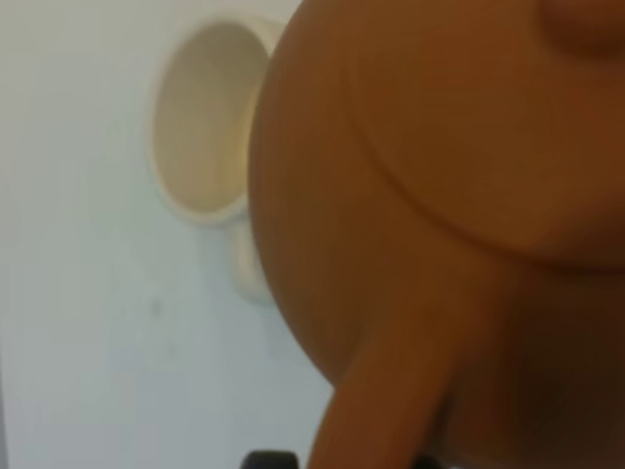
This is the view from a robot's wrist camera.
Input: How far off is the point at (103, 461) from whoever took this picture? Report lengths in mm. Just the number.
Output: 340
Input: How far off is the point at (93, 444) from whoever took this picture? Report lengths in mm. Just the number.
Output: 345
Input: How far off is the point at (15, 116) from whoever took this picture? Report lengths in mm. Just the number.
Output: 391
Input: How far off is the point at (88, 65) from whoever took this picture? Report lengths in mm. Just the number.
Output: 359
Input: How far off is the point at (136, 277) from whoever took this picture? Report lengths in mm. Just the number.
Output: 334
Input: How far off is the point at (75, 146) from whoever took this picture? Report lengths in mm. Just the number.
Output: 363
